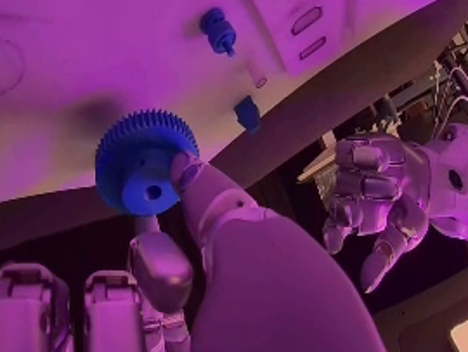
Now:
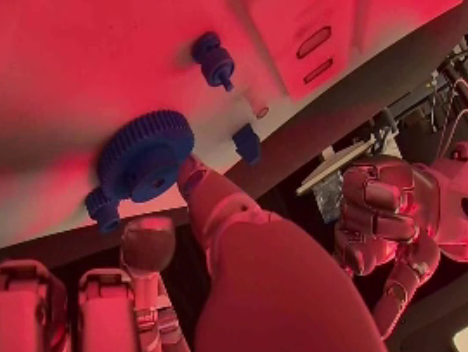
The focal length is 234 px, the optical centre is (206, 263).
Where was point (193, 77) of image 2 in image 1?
[200, 45]
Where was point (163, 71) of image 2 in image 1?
[175, 39]
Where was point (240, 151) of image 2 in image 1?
[241, 121]
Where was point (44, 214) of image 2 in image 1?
[60, 166]
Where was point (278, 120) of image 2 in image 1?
[277, 96]
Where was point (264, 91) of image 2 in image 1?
[263, 64]
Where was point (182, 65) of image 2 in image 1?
[192, 34]
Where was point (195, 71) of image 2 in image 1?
[202, 40]
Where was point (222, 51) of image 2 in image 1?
[226, 23]
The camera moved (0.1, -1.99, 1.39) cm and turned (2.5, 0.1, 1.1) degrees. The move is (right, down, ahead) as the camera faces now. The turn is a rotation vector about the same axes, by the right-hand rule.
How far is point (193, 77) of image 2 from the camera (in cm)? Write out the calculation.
Match in image 1: (200, 45)
Lens distortion: too large to triangulate
Depth ≈ 10.1 cm
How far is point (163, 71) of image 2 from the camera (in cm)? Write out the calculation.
Match in image 1: (175, 39)
Lens distortion: too large to triangulate
Depth ≈ 8.8 cm
